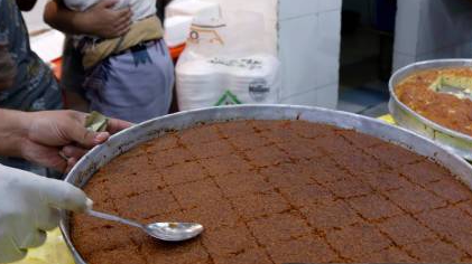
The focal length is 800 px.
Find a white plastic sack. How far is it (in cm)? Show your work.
Location: (227, 65)
Edge pixels: (176, 87), (265, 48)
Apparent span = √((265 - 176)² + (87 - 48)²) = 97 px
Real span ≈ 29.7 cm
Depth = focal length · real span / apparent span = 800 · 29.7 / 97 = 244.9 cm
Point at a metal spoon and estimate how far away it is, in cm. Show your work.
Location: (157, 227)
Edge pixels: (85, 213), (199, 234)
Apparent span = √((199 - 85)² + (234 - 213)²) = 116 px
Real span ≈ 15.7 cm
Depth = focal length · real span / apparent span = 800 · 15.7 / 116 = 108.3 cm
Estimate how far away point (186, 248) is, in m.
1.085
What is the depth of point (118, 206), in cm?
118.0
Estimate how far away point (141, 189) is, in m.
1.221
